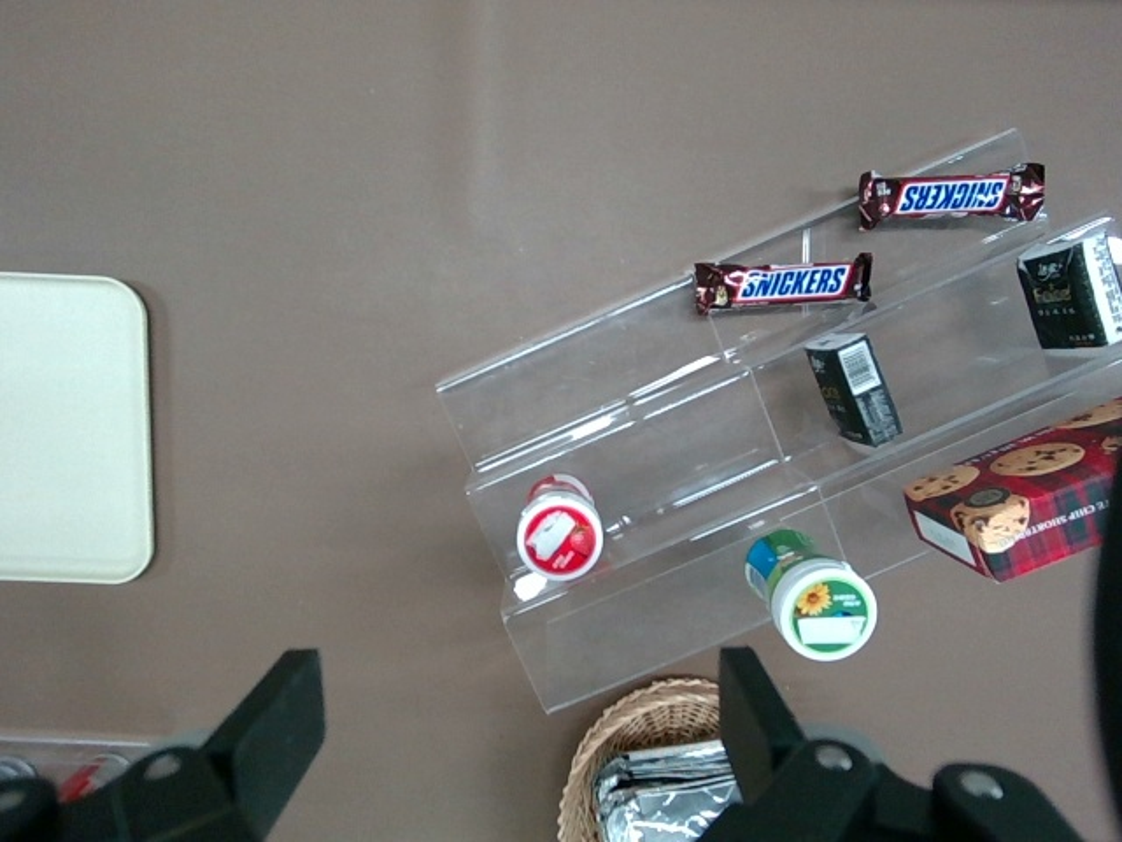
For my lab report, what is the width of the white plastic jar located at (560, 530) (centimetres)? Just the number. 4.8
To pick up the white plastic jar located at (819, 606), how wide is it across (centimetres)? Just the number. 4.6
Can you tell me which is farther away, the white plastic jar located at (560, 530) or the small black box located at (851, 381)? small black box
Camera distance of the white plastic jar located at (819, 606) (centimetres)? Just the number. 34.2
